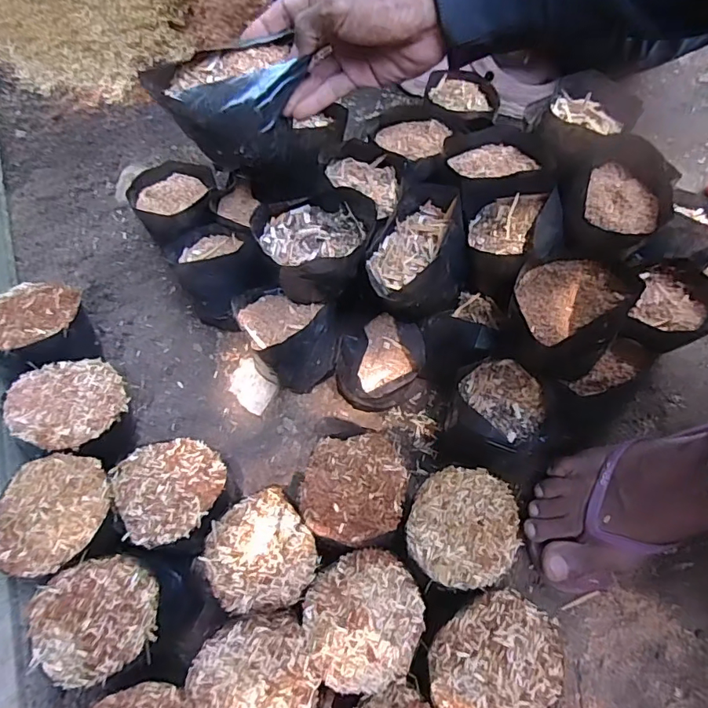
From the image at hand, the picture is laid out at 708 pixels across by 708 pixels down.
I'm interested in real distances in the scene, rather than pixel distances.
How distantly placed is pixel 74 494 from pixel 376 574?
25.5 cm

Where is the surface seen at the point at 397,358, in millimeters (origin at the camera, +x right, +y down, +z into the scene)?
(44, 4, 504)

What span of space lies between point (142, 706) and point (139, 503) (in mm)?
144

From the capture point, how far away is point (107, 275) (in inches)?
26.03

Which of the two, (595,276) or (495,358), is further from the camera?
(495,358)

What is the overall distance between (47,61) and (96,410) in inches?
29.40

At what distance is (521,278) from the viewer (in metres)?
0.453

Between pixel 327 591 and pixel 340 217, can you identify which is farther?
pixel 340 217

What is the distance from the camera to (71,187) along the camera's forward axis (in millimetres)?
734

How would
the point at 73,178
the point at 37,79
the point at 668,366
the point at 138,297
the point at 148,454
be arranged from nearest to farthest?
the point at 148,454 → the point at 668,366 → the point at 138,297 → the point at 73,178 → the point at 37,79

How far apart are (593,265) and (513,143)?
0.171 m

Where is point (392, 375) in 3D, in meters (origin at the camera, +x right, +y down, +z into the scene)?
(0.038, 0.021, 0.496)

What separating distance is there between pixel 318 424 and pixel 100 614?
259 millimetres

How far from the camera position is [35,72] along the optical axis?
858mm

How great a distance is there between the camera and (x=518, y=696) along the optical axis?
0.353 m

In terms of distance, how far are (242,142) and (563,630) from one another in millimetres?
510

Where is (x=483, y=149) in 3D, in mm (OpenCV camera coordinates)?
(136, -214, 526)

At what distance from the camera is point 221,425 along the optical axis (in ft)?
1.830

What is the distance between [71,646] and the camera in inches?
14.32

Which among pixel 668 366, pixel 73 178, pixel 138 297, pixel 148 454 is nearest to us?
pixel 148 454

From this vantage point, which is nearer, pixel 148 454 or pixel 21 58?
pixel 148 454

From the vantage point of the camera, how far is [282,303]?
53.1 centimetres

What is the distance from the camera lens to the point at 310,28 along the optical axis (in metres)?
0.365
